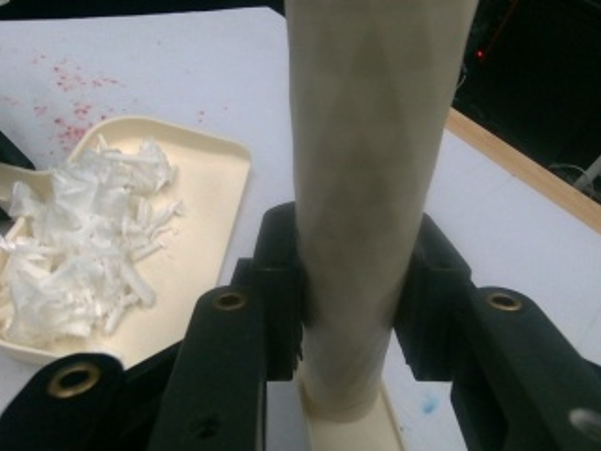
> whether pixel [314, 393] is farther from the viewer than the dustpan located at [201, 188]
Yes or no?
no
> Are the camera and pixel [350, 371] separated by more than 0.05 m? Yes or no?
yes
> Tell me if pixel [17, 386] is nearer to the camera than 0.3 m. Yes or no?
yes
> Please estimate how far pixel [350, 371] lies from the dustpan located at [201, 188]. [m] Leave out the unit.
0.212
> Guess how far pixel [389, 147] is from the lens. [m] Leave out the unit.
0.061
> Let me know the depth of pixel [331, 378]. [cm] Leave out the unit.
10.4
